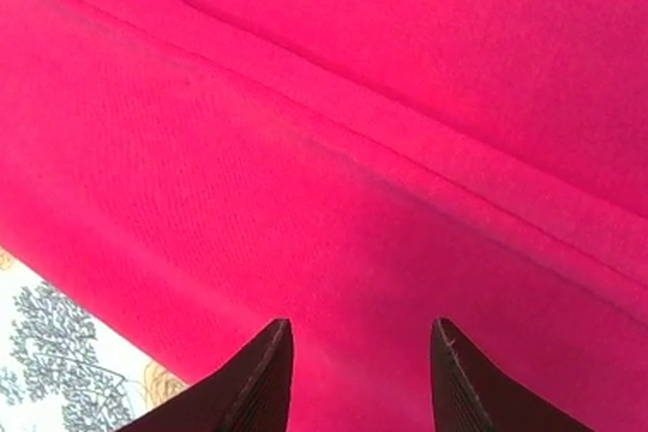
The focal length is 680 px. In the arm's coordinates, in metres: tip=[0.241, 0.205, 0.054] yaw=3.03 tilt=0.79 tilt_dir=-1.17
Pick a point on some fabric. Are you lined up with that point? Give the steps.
Fabric: pixel (561, 93)
Where the gripper would land if lowered vertically: (427, 291)
Error right in the picture ≈ 0.034 m
Error up in the picture ≈ 0.052 m
Picture right, in the arm's axes = (cos(yaw), sin(yaw)) = (cos(3.03), sin(3.03)) = (-0.994, 0.111)
Picture up, in the arm's axes = (-sin(yaw), cos(yaw)) = (-0.111, -0.994)
Move = error right × picture right + error up × picture up = 0.034 × (-0.994, 0.111) + 0.052 × (-0.111, -0.994) = (-0.040, -0.048) m
Goal = tip + move = (0.241, 0.205) + (-0.040, -0.048) = (0.201, 0.157) m
Length of the move = √((-0.040)² + (-0.048)²) = 0.062 m
Lined up (within 0.02 m)? 0.062 ≥ 0.02, so no
